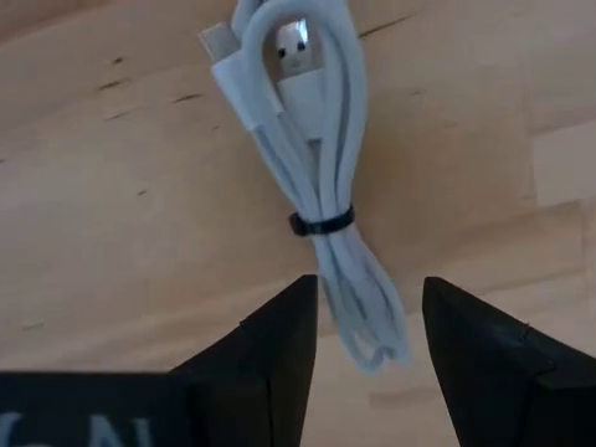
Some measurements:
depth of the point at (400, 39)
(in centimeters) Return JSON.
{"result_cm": 9}

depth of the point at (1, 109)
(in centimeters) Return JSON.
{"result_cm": 11}

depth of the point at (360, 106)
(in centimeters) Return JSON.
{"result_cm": 9}

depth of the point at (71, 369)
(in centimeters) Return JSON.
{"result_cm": 14}

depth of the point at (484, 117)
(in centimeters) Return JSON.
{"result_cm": 10}

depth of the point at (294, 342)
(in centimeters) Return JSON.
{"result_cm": 7}

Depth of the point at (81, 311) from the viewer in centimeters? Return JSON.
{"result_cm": 13}

